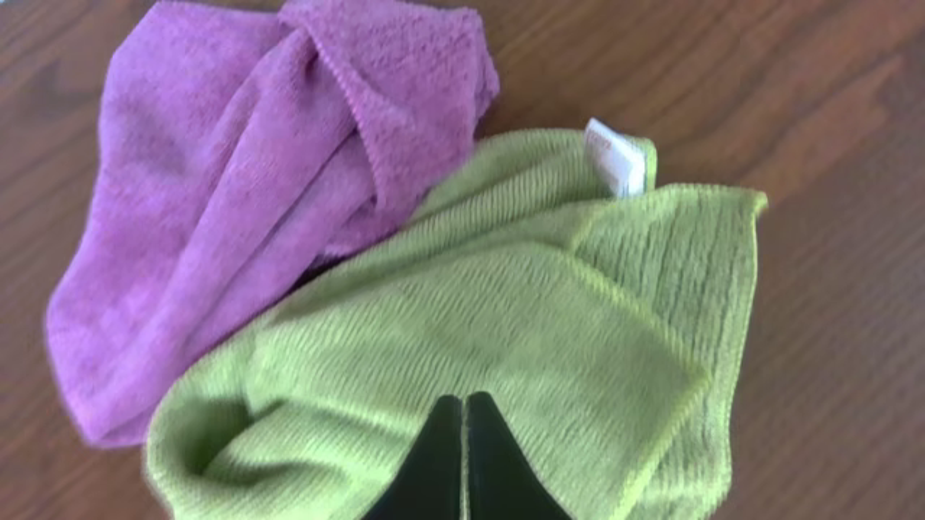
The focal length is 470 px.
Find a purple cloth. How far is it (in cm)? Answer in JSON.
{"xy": [291, 116], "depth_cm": 15.1}
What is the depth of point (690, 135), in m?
0.183
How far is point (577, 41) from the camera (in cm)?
20.0
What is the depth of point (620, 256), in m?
0.154
